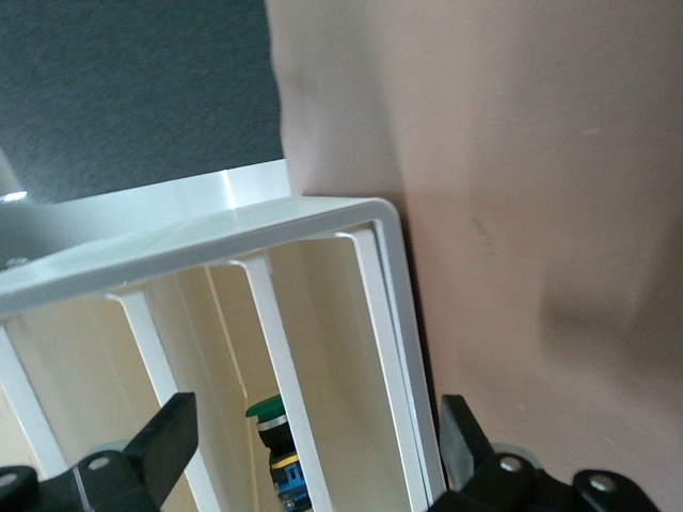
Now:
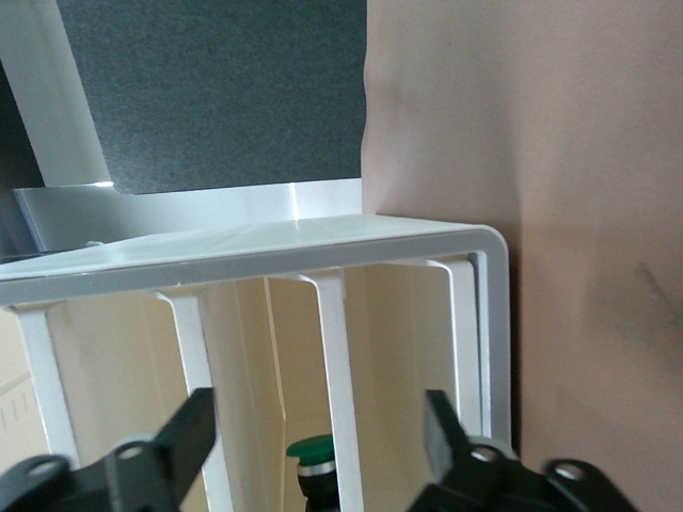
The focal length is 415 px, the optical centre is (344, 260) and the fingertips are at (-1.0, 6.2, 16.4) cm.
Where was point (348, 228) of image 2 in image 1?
[270, 213]
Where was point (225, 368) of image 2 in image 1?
[178, 349]
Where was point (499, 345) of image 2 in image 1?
[403, 297]
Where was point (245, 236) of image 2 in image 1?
[179, 232]
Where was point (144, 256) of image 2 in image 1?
[85, 264]
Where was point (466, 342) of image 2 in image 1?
[378, 298]
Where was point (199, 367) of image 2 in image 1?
[155, 353]
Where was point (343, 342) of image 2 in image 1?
[275, 311]
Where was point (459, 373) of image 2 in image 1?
[376, 327]
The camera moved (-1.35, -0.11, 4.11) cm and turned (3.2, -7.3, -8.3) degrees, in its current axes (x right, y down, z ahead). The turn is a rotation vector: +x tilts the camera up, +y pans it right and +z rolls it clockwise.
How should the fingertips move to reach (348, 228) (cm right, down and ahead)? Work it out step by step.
In image 1: (270, 213)
Lens distortion: small
Without the rotation = (270, 213) rotated by (-3.2, 7.3, 8.3) degrees = (329, 231)
Parallax in x = 329 - 348 = -19 px
Pixels from centre = 329 - 344 = -15 px
Depth = (focal length × move right - pixels from centre × move ahead) / parallax = (415 × (-1.35) - (-15) × 4.11) / (-19) = (-560.25 - (-61.65)) / (-19) = -498.6 / (-19) = 26.2 cm
Right of the camera = (x - centre x) × depth / focal length = (348 - 344) × 26.2 / 415 = 0.3 cm
Down from the camera = (y - centre y) × depth / focal length = (228 - 260) × 26.2 / 415 = -2.0 cm
Offset = (right, down, depth) - fingertips = (0.3, -2.0, 26.2) - (-1.0, 6.2, 16.4) = (1.3, -8.2, 9.8) cm
Would closing now pinch that exact spot? no
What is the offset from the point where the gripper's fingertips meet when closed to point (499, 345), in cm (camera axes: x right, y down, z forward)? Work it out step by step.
In image 1: (403, 297)
Lens distortion: small
Without the rotation = (403, 297) rotated by (-3.2, 7.3, 8.3) degrees = (451, 334)
Parallax in x = 451 - 499 = -48 px
Pixels from centre = 451 - 344 = 107 px
Depth = (focal length × move right - pixels from centre × move ahead) / parallax = (415 × (-1.35) - 107 × 4.11) / (-48) = (-560.25 - 439.77) / (-48) = -1000.02 / (-48) = 20.8 cm
Right of the camera = (x - centre x) × depth / focal length = (499 - 344) × 20.8 / 415 = 7.8 cm
Down from the camera = (y - centre y) × depth / focal length = (345 - 260) × 20.8 / 415 = 4.3 cm
Offset = (right, down, depth) - fingertips = (7.8, 4.3, 20.8) - (-1.0, 6.2, 16.4) = (8.8, -1.9, 4.4) cm
Would closing now pinch that exact spot? no
